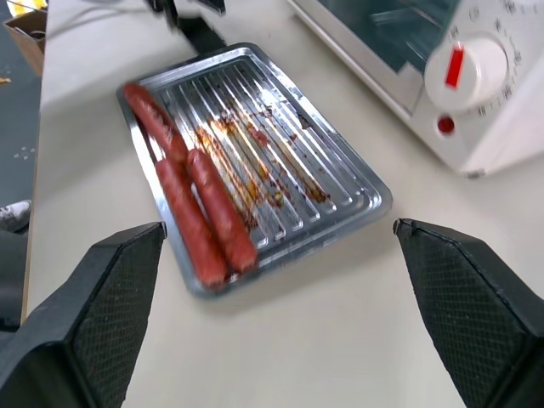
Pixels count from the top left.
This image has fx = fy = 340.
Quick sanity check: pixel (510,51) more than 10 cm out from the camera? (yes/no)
yes

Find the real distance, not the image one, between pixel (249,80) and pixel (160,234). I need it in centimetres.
25.7 cm

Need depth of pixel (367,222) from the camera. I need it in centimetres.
22.8 cm

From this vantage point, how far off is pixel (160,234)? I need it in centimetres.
9.8 cm

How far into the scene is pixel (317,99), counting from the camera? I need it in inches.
12.7 in

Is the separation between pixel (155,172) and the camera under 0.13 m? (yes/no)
no

